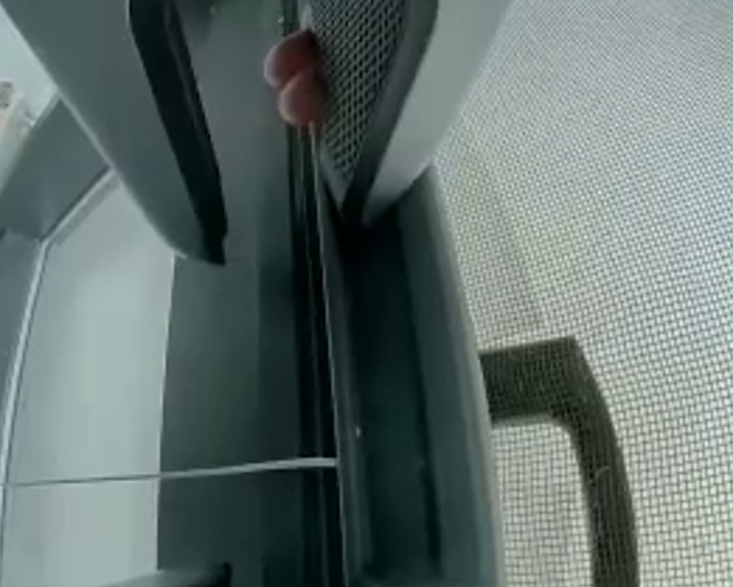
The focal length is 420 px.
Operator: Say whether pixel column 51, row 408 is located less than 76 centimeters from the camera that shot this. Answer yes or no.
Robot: yes
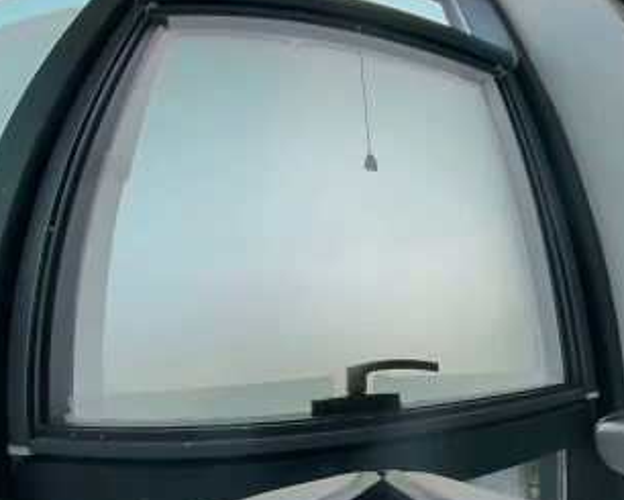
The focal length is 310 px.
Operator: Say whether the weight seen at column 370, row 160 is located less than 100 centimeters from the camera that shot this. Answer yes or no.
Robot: yes
